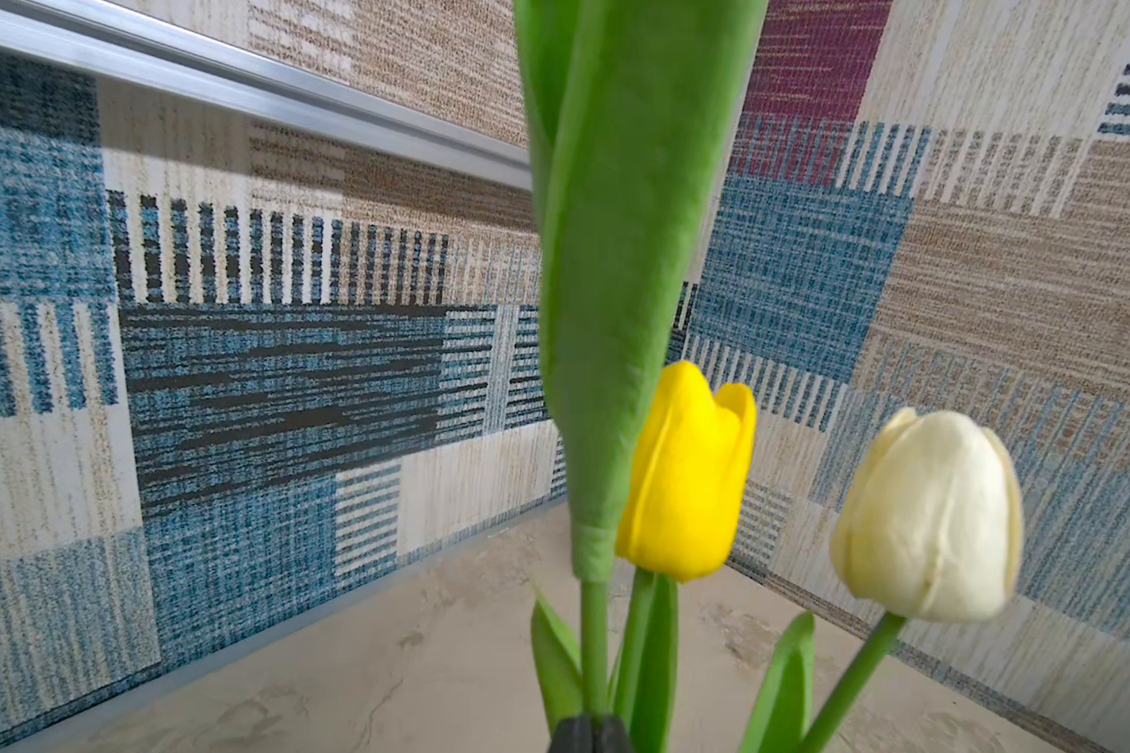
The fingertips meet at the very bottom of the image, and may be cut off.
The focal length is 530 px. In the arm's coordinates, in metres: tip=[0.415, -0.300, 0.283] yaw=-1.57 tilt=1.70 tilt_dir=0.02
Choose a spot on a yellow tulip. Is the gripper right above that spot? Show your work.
Yellow tulip: pixel (691, 466)
Where the gripper would land: (585, 750)
Gap right in the image ≈ 0.015 m
Gap up in the image ≈ 0.029 m
Image right, in the arm's axes = (cos(yaw), sin(yaw)) = (cos(-1.57), sin(-1.57)) = (0.001, -1.000)
Image up, in the arm's axes = (-sin(yaw), cos(yaw)) = (1.000, 0.001)
Move = gap right × image right + gap up × image up = 0.015 × (0.001, -1.000) + 0.029 × (1.000, 0.001) = (0.029, -0.015) m
Target = tip + move = (0.415, -0.300) + (0.029, -0.015) = (0.444, -0.315) m
Distance to move = √(0.029² + (-0.015)²) = 0.033 m
Lined up (within 0.02 m)? 0.033 ≥ 0.02, so no
